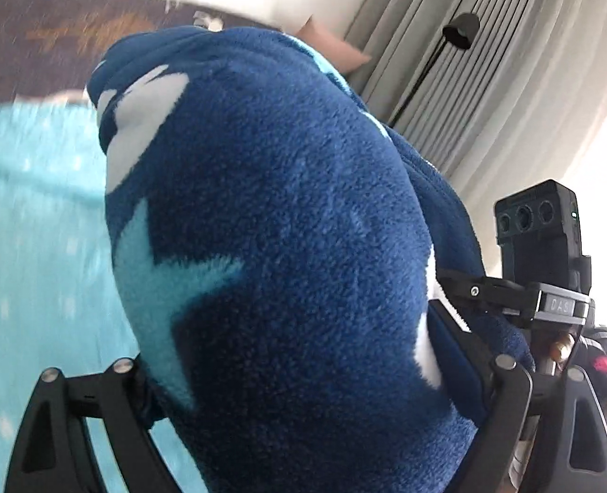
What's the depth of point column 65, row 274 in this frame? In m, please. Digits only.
0.278
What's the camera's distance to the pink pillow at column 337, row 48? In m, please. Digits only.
1.038
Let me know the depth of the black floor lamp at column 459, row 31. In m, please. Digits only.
0.673
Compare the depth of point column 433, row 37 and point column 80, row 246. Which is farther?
point column 433, row 37
